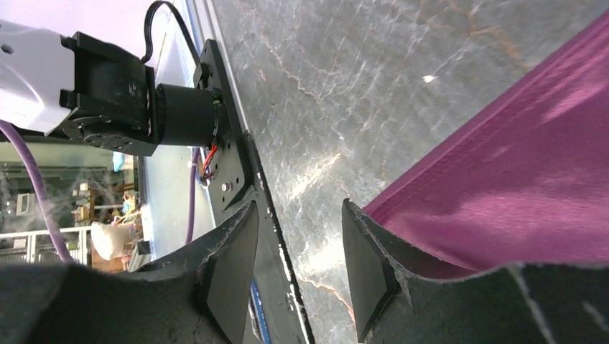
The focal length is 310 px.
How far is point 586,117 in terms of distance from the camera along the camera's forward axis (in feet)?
0.329

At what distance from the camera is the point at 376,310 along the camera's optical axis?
7.6cm

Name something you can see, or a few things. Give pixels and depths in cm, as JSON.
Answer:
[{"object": "cloth", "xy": [531, 193], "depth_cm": 11.2}]

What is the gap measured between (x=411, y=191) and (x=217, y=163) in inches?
9.32

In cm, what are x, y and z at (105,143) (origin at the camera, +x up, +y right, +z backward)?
(2.5, -16.9, -26.4)

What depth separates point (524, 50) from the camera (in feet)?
0.382

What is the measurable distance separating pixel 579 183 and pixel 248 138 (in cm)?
24.8

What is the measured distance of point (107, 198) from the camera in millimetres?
4187

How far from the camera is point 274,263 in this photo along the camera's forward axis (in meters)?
0.261

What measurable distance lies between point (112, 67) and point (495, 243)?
0.967 feet

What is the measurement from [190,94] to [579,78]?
0.296 meters

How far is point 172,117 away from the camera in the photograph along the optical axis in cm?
29.6

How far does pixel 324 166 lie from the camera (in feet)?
0.692

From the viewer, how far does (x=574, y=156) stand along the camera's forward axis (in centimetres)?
10.3

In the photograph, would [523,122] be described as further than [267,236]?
No

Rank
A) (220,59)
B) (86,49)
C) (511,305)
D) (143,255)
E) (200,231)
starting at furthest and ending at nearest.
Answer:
(143,255) > (200,231) > (220,59) > (86,49) > (511,305)

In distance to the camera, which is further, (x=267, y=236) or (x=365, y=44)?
(x=267, y=236)

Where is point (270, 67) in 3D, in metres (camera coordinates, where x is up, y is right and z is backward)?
(0.092, -0.028, -0.269)
